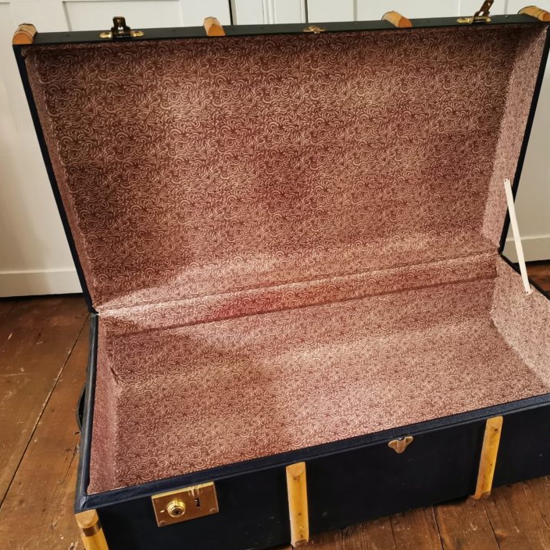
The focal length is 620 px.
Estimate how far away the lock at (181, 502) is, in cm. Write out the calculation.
Endpoints: (153, 512), (217, 497)
Real size: about 8.9 cm
Size in pixels = sqrt((217 - 153)^2 + (512 - 497)^2) = 66 px
Distance from the camera = focal length * real size / size in pixels = 620 * 8.9 / 66 = 83.6 cm
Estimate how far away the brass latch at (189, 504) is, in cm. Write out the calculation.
Endpoints: (153, 512), (217, 497)
Real size: about 8.9 cm
Size in pixels = sqrt((217 - 153)^2 + (512 - 497)^2) = 66 px
Distance from the camera = focal length * real size / size in pixels = 620 * 8.9 / 66 = 83.6 cm
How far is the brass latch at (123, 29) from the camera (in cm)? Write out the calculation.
Endpoints: (100, 33), (144, 33)
Real size: about 6.8 cm
Size in pixels = 144 - 100 = 44 px
Distance from the camera = focal length * real size / size in pixels = 620 * 6.8 / 44 = 95.8 cm
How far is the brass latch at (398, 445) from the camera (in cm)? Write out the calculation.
Endpoints: (388, 446), (413, 439)
Real size: about 4.0 cm
Size in pixels = sqrt((413 - 388)^2 + (446 - 439)^2) = 26 px
Distance from the camera = focal length * real size / size in pixels = 620 * 4.0 / 26 = 95.4 cm
